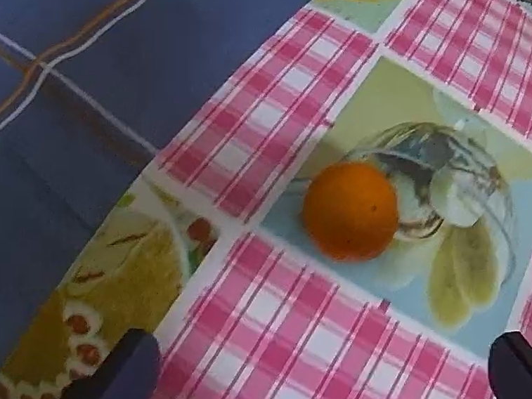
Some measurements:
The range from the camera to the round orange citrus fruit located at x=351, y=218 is 148 millimeters.
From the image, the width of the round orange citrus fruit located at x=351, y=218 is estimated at 34 millimeters.
